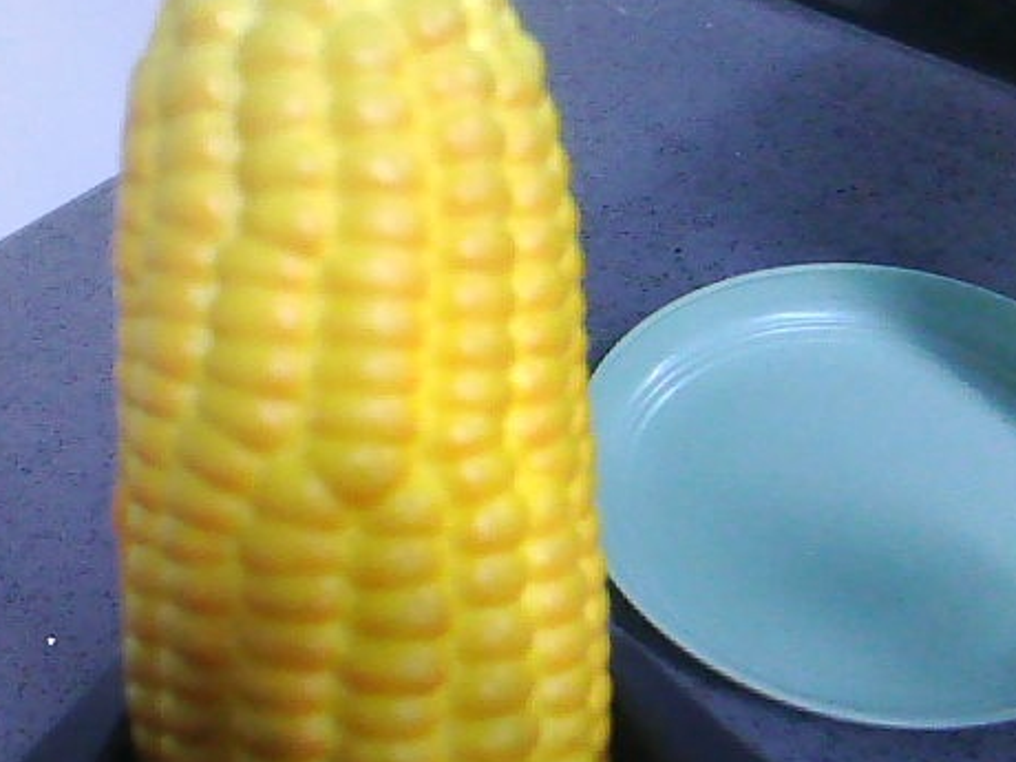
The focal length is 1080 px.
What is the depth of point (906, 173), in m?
0.51
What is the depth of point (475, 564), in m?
0.09
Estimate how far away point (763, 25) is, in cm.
60.2
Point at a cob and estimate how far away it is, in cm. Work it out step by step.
Location: (367, 688)
Edges: (117, 495), (590, 481)
Size in the image = sqrt((590 - 117)^2 + (495 - 481)^2) = 473 px
Actual size: about 4.2 cm
Depth = focal length * actual size / size in the image = 1080 * 4.2 / 473 = 9.6 cm
